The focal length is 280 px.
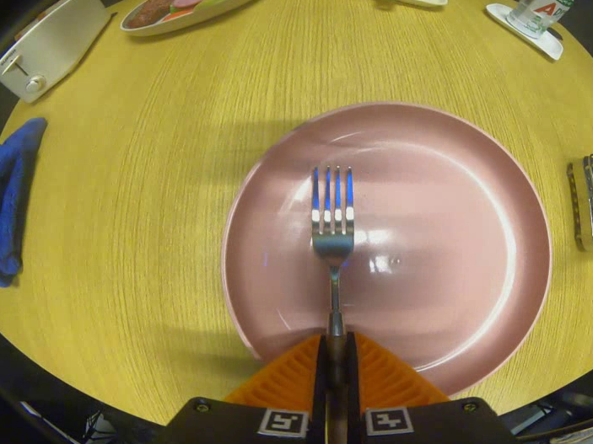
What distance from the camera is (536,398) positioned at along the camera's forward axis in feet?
0.39

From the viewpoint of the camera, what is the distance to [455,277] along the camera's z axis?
143mm

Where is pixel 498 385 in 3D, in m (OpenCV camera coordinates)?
(0.145, 0.143, 0.129)

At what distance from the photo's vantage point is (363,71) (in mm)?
178

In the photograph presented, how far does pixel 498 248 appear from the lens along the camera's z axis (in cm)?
14.2

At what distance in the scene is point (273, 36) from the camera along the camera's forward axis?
0.624ft

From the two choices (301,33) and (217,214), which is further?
(301,33)

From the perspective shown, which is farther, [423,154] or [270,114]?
[270,114]

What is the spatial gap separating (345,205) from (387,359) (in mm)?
93

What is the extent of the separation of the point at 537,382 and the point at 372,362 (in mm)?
189

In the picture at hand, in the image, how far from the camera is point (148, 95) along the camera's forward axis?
0.605 ft

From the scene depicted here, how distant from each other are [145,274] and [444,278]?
187mm

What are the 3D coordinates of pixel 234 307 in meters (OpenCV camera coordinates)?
(-0.032, 0.048, 0.129)

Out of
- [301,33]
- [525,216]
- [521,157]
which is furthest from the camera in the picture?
[301,33]

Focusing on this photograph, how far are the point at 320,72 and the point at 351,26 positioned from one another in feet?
0.29

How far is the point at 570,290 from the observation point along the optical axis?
0.14 metres

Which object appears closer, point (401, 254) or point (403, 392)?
point (403, 392)

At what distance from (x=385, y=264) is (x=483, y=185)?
8.8cm

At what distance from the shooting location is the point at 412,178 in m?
0.15

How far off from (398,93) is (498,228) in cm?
13.1

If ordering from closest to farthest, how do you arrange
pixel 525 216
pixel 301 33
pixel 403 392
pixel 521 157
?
1. pixel 403 392
2. pixel 525 216
3. pixel 521 157
4. pixel 301 33

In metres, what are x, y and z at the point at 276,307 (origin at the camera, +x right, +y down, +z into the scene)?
(-0.012, 0.053, 0.143)

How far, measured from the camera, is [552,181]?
0.16 metres
